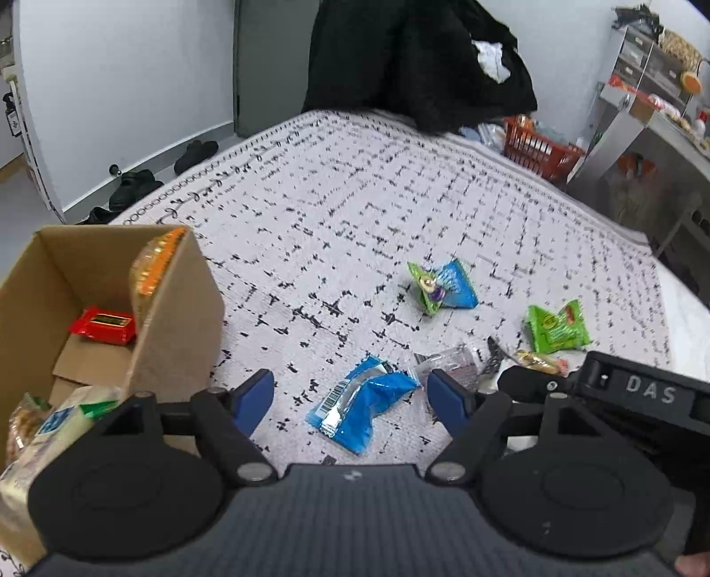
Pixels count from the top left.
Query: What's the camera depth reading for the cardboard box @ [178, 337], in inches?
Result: 6.0
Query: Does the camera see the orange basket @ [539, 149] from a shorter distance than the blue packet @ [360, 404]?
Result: no
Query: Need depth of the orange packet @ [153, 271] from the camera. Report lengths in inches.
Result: 5.7
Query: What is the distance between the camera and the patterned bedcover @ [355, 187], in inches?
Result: 14.4
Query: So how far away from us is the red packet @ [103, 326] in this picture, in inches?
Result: 7.8
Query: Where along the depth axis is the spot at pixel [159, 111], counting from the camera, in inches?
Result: 39.3
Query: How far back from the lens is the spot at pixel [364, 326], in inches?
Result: 9.9
